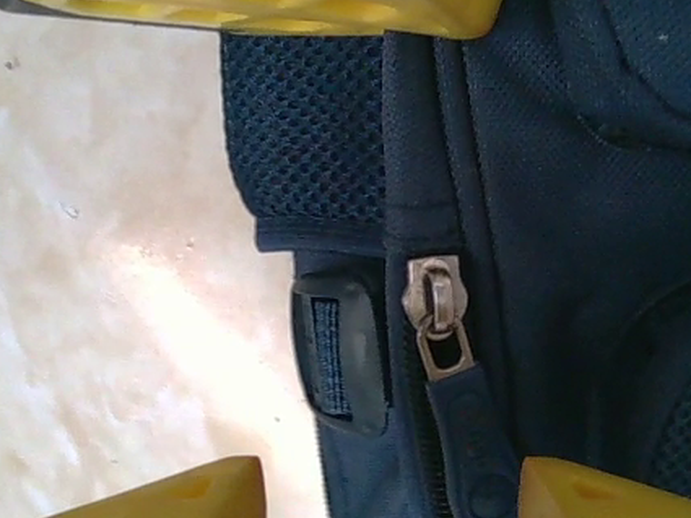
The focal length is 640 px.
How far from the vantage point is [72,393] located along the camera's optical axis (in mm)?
244

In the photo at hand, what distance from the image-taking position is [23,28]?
9.26 inches

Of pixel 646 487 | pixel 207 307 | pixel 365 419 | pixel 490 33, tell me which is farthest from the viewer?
pixel 207 307

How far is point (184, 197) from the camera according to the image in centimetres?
22.6

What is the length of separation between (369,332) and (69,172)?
16.0 cm

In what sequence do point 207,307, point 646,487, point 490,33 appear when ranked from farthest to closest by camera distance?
point 207,307 > point 490,33 > point 646,487

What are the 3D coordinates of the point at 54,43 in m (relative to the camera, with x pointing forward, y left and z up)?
(0.233, 0.104, 0.077)

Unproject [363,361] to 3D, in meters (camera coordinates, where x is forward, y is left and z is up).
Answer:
(0.126, -0.004, -0.020)

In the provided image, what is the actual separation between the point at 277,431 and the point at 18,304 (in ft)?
0.358

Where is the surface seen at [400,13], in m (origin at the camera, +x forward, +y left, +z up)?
(0.076, -0.007, 0.029)

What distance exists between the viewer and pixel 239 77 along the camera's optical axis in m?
0.138

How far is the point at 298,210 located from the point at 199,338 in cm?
11.1

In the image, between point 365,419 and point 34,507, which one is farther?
point 34,507

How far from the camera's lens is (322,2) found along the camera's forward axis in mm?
68

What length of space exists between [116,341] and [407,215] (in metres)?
0.167

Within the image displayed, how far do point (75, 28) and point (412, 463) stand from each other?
0.197m

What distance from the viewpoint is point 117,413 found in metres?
0.241

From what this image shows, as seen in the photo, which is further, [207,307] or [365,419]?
[207,307]

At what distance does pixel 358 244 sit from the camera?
0.129 m

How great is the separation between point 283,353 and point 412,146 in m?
0.134

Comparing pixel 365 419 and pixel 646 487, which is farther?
pixel 365 419

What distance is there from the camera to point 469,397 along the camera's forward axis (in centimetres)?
10.4

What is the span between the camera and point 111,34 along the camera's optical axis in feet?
0.746
